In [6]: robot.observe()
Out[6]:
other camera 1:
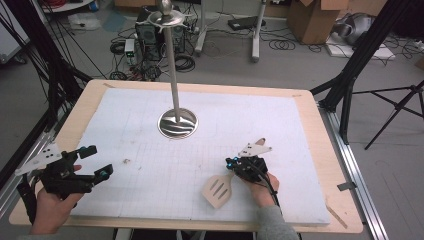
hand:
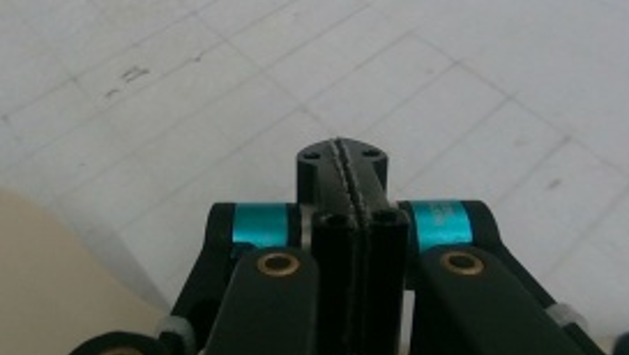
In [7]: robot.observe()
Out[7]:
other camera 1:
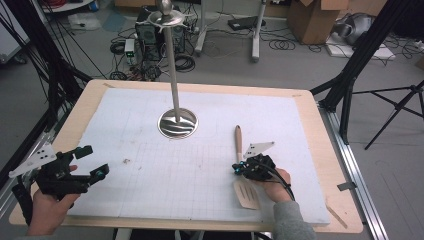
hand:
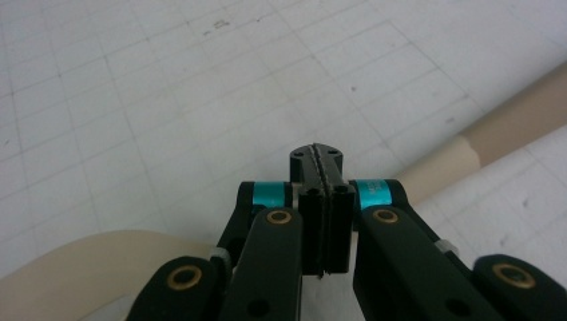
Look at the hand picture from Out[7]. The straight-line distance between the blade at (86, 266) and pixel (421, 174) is 5 inches.
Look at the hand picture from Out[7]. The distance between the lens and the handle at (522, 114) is 4 inches.
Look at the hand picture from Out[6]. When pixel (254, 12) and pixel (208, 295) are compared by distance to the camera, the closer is pixel (208, 295).
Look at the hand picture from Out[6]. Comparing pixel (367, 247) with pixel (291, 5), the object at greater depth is pixel (291, 5).
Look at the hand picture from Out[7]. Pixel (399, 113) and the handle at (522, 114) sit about 2 inches from each other.
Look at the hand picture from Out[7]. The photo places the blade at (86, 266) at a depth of 4 inches.
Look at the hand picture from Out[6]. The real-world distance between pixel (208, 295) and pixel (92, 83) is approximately 4 inches.
